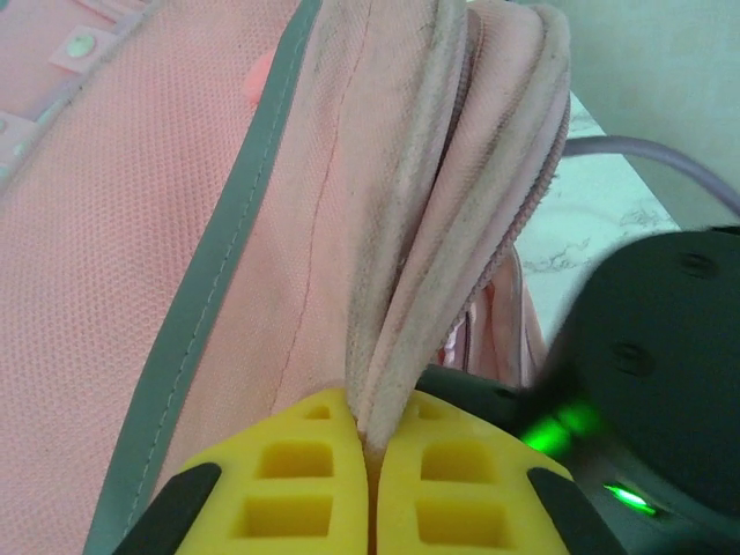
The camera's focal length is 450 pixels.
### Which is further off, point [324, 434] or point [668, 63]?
point [668, 63]

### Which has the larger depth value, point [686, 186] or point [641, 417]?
point [686, 186]

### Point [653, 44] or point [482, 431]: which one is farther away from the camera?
point [653, 44]

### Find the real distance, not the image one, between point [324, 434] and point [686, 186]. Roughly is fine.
53 cm

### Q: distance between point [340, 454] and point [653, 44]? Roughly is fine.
54 cm

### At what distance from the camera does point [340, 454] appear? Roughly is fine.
7 cm

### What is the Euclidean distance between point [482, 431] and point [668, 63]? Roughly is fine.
52 cm

